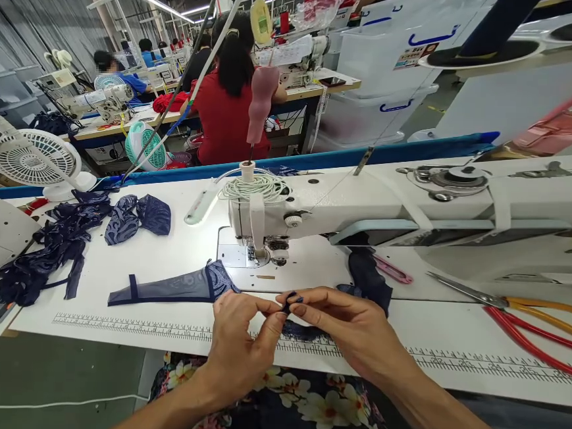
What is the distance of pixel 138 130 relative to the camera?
0.857 m

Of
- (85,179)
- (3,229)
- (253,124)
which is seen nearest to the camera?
(253,124)

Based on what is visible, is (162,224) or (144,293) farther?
(162,224)

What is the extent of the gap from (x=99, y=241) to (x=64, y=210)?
6.92 inches

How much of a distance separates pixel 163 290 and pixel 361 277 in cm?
33.1

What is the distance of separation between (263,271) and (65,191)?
70.5cm

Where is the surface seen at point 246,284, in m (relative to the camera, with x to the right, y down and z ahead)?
(-0.063, 0.162, 0.367)

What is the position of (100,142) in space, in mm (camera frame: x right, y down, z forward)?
(-1265, -718, 1135)

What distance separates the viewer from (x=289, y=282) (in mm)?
384

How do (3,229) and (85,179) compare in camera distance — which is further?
(85,179)

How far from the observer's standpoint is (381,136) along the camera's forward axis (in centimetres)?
168.3

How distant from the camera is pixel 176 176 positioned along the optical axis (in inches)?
26.75

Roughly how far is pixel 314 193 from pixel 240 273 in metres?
0.237

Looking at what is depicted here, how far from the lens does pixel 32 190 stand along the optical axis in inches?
21.14

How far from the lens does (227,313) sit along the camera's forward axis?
0.769 feet

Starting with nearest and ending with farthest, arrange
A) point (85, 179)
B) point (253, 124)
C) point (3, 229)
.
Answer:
point (253, 124) → point (3, 229) → point (85, 179)

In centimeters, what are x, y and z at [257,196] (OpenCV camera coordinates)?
(-2.5, -2.2, 20.3)

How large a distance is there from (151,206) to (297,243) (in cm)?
36.5

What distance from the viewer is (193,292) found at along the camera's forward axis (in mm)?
334

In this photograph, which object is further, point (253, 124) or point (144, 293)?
point (144, 293)

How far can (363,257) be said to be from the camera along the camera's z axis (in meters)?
0.445

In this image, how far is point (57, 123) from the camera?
3.238ft

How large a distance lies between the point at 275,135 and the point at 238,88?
118.1 centimetres
